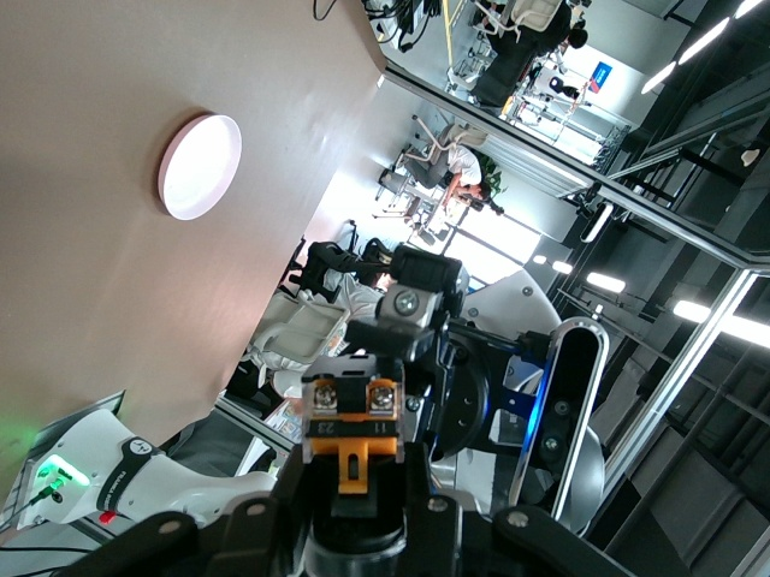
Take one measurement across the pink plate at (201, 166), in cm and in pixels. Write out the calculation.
Real size ≈ 17.7 cm
Edges: (173, 217), (223, 116)
Apparent size = √((223 - 173)² + (217 - 116)²) = 113 px
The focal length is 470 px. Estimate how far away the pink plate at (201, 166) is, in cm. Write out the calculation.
Depth = focal length · real size / apparent size = 470 · 17.7 / 113 = 73.6 cm
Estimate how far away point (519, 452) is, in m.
0.254
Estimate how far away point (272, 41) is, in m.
0.761
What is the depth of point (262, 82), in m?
0.797
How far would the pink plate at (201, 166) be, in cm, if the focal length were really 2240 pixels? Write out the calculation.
Depth = focal length · real size / apparent size = 2240 · 17.7 / 113 = 350.9 cm
